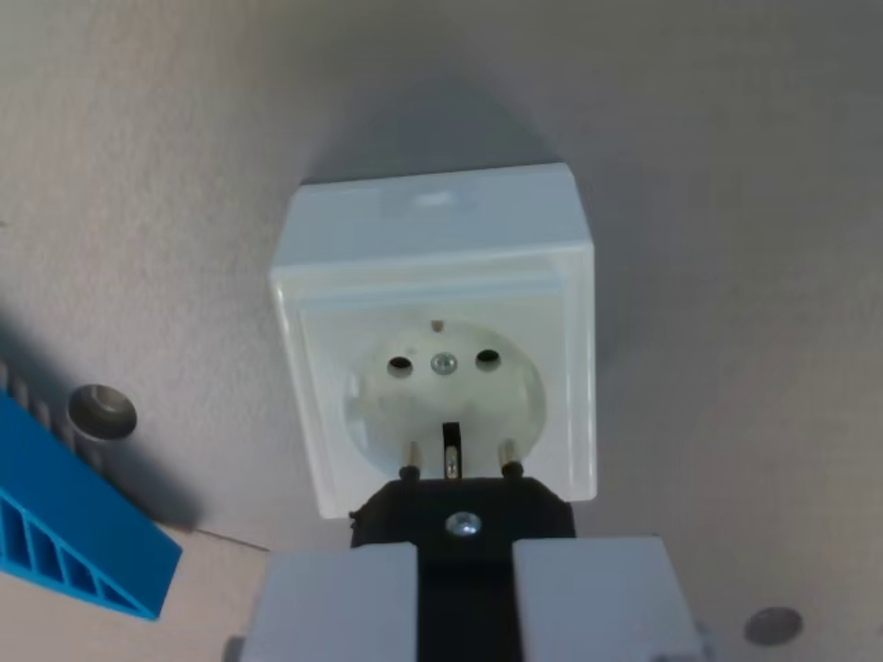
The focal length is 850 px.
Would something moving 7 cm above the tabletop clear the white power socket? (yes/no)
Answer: yes
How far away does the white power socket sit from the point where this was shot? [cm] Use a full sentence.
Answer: From the lens, the white power socket is about 15.4 cm away.
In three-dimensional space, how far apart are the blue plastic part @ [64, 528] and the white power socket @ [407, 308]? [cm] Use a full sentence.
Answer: The 3D distance between the blue plastic part @ [64, 528] and the white power socket @ [407, 308] comes to 11.3 cm.
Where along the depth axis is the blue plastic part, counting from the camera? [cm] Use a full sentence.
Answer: In this image, the depth of the blue plastic part is roughly 20.8 cm.
